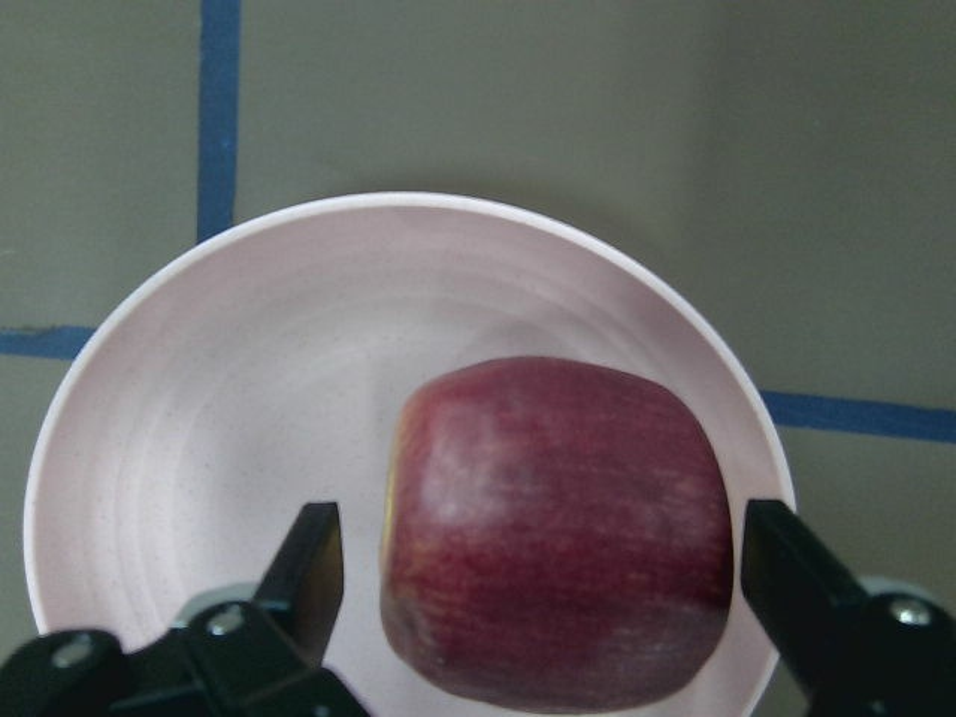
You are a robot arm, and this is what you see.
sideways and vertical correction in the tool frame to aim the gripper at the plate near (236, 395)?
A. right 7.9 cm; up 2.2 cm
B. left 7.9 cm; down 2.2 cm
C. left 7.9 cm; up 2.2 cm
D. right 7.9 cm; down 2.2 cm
C.
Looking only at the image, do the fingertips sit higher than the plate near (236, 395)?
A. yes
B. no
B.
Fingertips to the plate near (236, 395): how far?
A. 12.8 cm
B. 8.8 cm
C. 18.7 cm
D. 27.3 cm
B.
